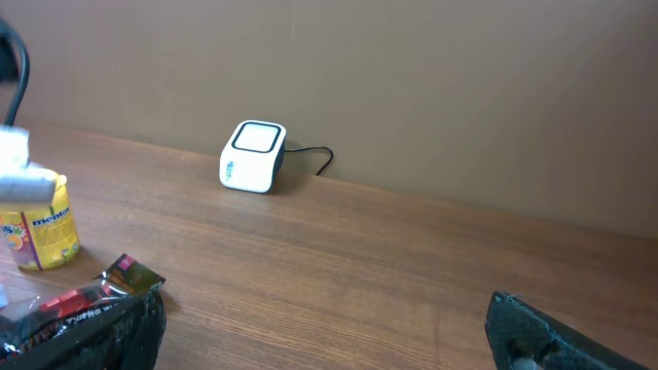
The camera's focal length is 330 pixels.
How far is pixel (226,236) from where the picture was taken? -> 43.6 centimeters
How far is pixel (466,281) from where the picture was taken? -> 41.4 centimeters
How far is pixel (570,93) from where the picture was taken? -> 52.5 centimeters
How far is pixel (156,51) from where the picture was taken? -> 63.2 centimeters
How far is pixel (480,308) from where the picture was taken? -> 37.2 centimeters
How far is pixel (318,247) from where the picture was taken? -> 43.9 centimeters
